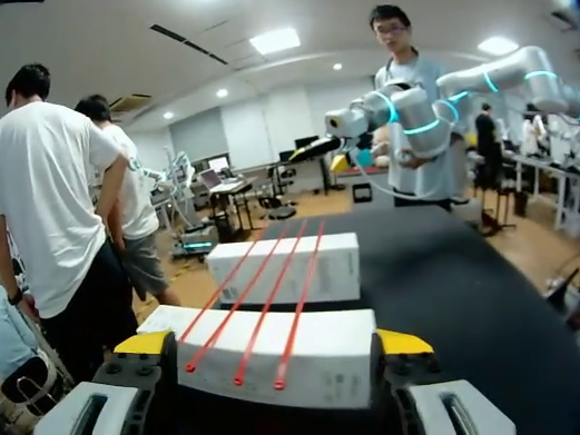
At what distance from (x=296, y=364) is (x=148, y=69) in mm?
3474

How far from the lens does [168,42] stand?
182.2 centimetres

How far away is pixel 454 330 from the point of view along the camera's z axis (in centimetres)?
26.4

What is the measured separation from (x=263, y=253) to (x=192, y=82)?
13.381 feet

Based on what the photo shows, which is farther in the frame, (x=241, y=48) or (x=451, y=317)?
(x=241, y=48)

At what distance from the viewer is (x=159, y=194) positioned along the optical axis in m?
3.292

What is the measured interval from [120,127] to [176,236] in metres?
2.886

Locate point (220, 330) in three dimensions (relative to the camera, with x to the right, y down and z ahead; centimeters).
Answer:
(-7.2, 12.0, 22.2)

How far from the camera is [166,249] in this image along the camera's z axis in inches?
126.68

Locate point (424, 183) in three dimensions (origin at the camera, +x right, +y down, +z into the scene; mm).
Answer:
(554, -148, 853)

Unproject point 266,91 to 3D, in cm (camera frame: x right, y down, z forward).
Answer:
(-45.2, -265.2, 444.3)

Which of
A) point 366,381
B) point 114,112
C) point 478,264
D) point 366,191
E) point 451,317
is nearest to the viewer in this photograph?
point 366,381

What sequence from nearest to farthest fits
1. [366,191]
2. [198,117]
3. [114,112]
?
[366,191]
[114,112]
[198,117]

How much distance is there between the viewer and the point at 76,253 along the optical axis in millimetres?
453

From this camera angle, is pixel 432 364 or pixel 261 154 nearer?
pixel 432 364

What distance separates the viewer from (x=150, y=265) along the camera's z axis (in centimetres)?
101.1

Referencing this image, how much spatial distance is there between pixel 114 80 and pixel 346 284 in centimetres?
347.0

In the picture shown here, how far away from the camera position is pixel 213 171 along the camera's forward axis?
2.670 metres

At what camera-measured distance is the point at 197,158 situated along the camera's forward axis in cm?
517.6

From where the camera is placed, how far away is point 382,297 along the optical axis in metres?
0.392

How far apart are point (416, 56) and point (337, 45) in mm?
2956

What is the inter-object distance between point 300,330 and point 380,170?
5.926 feet

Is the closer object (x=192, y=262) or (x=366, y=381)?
(x=366, y=381)
